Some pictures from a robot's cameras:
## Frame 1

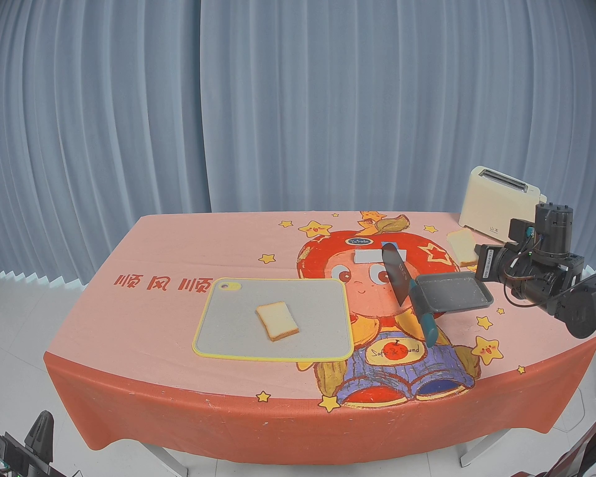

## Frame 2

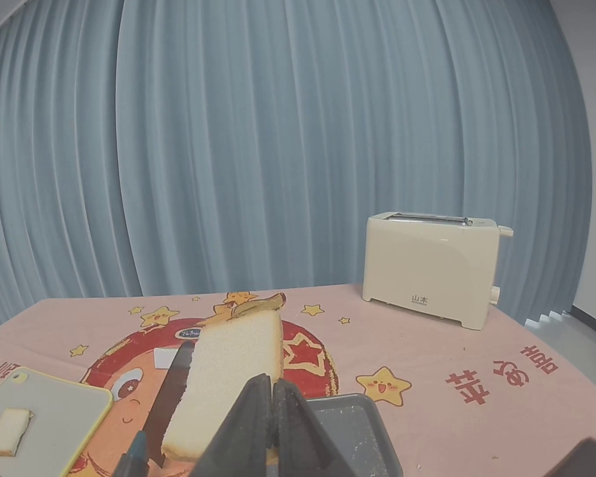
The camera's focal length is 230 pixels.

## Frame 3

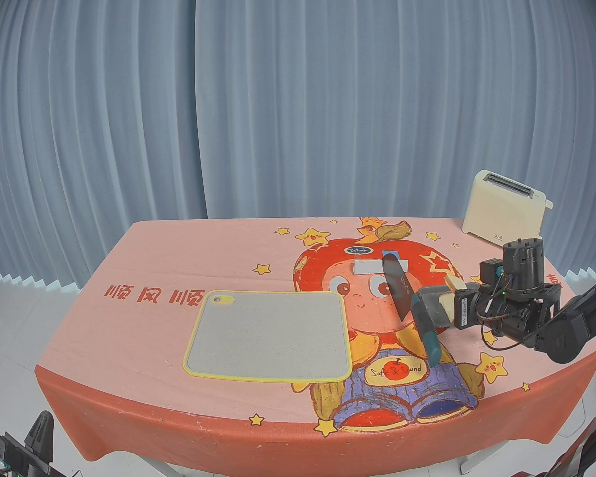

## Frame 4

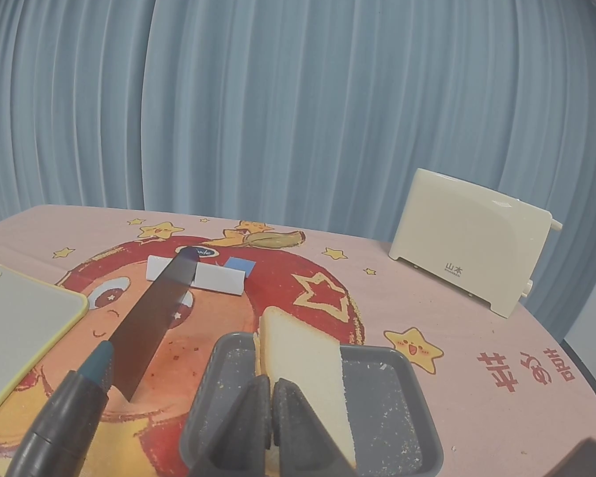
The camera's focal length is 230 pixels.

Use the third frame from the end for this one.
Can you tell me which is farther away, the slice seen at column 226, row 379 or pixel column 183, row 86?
pixel column 183, row 86

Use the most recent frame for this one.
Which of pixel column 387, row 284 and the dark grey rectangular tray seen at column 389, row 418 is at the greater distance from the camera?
pixel column 387, row 284

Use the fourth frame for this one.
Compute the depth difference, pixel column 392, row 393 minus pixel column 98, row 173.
-29.3 in

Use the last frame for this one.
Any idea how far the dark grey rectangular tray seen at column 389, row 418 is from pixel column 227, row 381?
4.6 in

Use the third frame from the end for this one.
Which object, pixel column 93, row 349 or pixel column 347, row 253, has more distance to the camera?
pixel column 347, row 253

